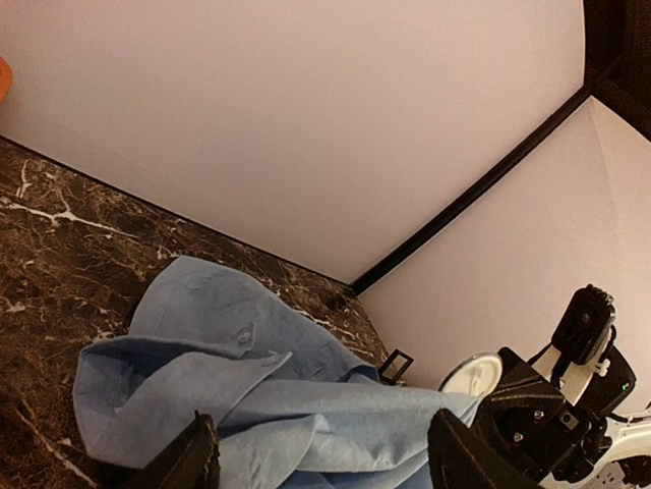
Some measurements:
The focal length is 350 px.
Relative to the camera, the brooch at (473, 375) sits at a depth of 0.162 m.
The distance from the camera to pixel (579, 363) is 0.194 m.
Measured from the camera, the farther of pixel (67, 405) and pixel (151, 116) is pixel (151, 116).
